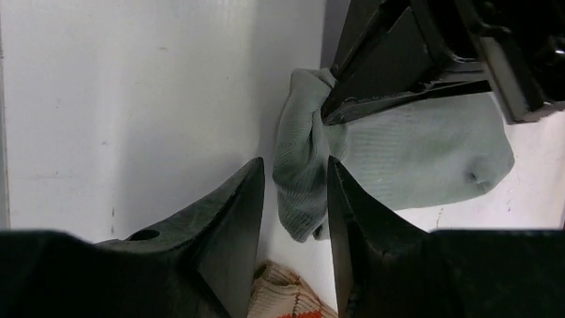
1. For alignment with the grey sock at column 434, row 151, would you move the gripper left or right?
right
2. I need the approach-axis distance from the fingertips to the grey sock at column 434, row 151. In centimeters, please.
2.7 cm
